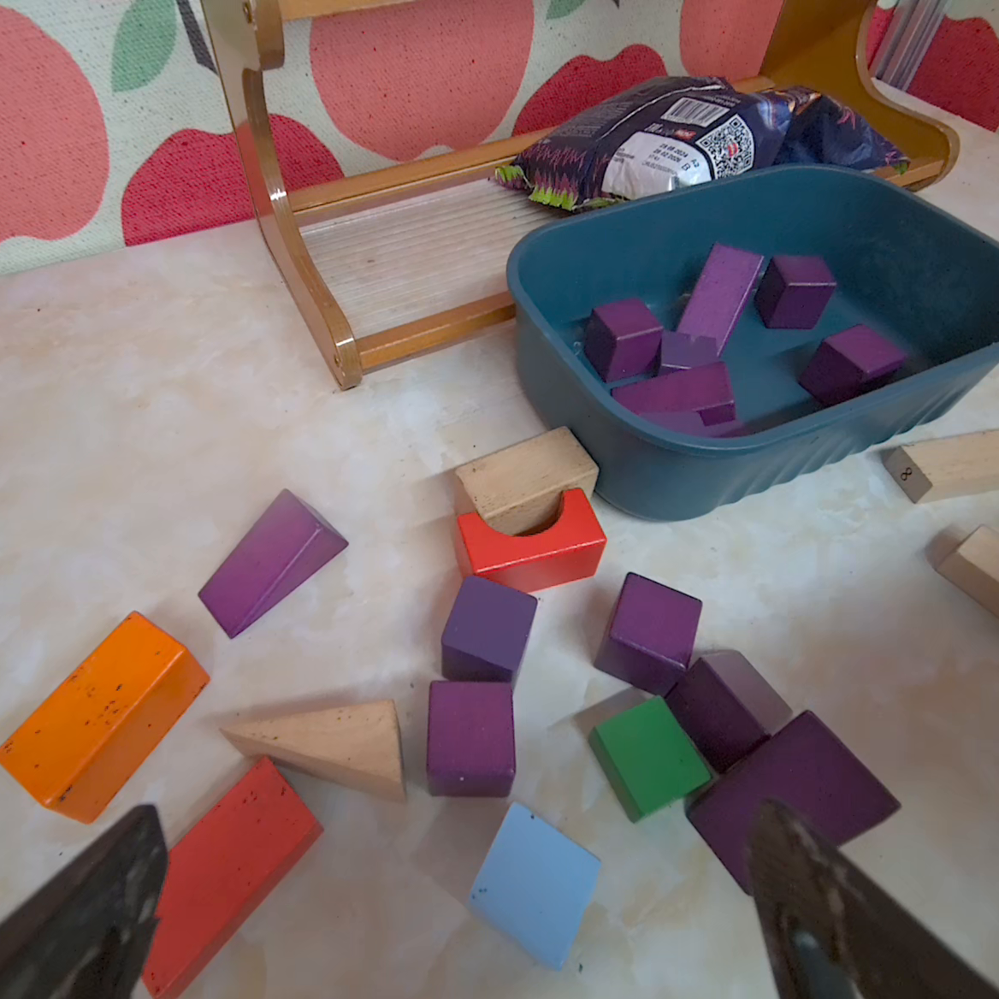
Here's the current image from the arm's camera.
Splitting the photo down the middle, which half would be safe to throw away if the green block near x=650, y=760 is needed, right or left? Answer: Left
For a person standing where the camera is and facing the same way, which hand, right or left, is nearer to the small wood block near x=79, y=746? Answer: Left
If a scanner read the photo column by column starting from the right, which would it reach first: the purple cube near x=468, y=729 or the small wood block near x=79, y=746? Answer: The purple cube
In image terms, which way, right or left, should the gripper shift to go from the purple cube near x=468, y=729 over to the green block near x=650, y=760? Answer: Right
